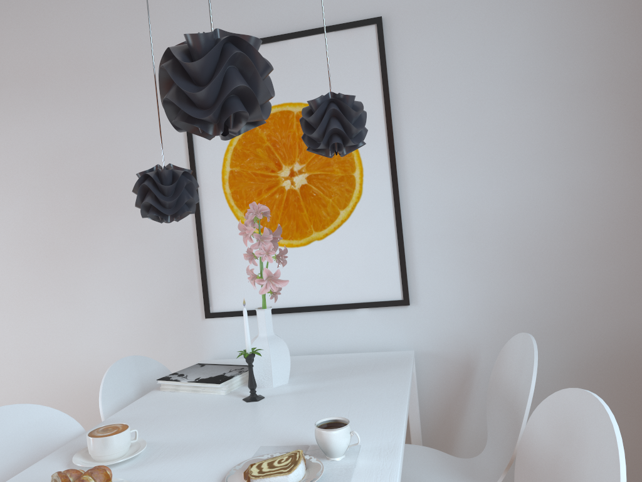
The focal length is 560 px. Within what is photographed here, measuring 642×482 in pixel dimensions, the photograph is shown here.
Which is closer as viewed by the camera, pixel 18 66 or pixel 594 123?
pixel 594 123

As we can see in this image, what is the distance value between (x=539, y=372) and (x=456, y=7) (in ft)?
4.32

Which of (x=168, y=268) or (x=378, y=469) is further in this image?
(x=168, y=268)

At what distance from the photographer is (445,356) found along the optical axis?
2015mm

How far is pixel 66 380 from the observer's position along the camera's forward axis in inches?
93.2

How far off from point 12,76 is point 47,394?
1.37 m

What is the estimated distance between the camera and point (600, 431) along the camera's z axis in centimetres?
102

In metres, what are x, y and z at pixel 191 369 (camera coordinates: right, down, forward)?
(-0.38, 0.46, 1.88)

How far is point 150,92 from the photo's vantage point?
2241 mm

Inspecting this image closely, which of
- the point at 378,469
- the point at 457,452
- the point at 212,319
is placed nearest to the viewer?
the point at 378,469

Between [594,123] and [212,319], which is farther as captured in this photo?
[212,319]

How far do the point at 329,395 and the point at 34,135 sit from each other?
1701 mm

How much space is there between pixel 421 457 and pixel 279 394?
0.58 metres

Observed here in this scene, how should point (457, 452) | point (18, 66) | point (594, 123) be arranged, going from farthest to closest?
point (18, 66) → point (457, 452) → point (594, 123)

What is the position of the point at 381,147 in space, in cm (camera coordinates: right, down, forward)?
(28, -32, 203)

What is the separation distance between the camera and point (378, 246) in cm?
205

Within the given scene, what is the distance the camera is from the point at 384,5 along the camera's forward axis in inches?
79.7

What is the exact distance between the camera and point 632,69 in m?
1.85

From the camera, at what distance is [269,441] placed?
127 centimetres

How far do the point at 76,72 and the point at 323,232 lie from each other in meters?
1.24

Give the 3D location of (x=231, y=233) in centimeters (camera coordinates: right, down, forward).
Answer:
(-29, 0, 217)

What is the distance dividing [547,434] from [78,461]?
1.03 m

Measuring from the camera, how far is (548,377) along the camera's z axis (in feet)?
6.36
